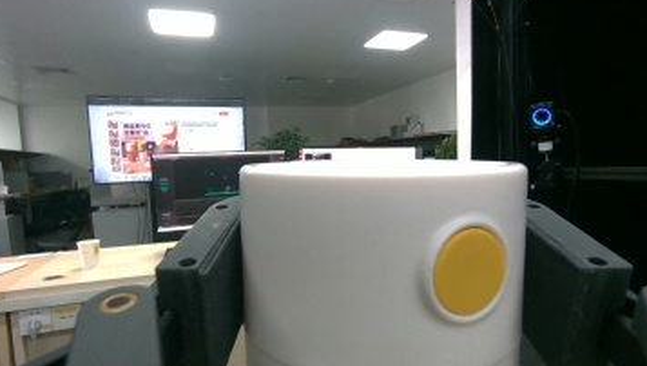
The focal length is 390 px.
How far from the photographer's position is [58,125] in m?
5.75

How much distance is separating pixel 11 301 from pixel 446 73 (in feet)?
16.19

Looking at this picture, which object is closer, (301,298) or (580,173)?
(301,298)

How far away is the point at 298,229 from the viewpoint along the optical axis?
0.07 metres

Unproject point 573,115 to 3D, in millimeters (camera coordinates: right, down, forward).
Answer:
(681, -185, 1038)

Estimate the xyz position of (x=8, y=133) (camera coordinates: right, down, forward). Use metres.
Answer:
(-4.211, -0.663, 5.456)

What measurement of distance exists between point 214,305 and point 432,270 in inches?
1.60

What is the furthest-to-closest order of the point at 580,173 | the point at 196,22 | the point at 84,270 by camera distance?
1. the point at 196,22
2. the point at 84,270
3. the point at 580,173

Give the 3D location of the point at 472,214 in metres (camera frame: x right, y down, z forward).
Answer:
(0.024, 0.005, 0.063)

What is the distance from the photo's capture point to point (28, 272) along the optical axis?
57.35 inches

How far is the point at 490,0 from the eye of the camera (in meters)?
1.09

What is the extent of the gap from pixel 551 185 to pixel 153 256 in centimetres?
146.4

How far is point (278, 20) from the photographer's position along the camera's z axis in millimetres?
3845

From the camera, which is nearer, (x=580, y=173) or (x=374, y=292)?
(x=374, y=292)

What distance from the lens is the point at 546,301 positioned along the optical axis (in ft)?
0.25

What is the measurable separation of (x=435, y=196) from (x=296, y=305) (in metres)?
0.03

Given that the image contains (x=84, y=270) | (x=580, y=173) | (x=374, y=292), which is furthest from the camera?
(x=84, y=270)

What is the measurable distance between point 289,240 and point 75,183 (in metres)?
6.66

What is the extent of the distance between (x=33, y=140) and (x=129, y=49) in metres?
2.29

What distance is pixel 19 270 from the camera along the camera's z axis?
151.1cm

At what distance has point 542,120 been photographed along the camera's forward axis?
106.3 cm

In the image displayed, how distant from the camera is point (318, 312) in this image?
66mm
